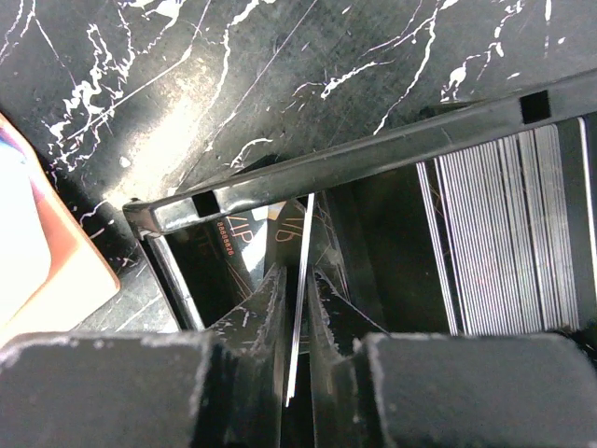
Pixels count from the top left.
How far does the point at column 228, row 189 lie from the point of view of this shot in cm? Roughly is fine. 10 centimeters
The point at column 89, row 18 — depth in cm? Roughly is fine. 16 centimeters
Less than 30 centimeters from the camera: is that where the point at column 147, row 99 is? yes
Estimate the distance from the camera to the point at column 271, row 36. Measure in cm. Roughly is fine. 16 centimeters
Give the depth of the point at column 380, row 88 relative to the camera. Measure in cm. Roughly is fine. 16 centimeters
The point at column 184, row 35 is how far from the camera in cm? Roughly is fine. 16 centimeters
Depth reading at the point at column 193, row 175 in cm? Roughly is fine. 18 centimeters
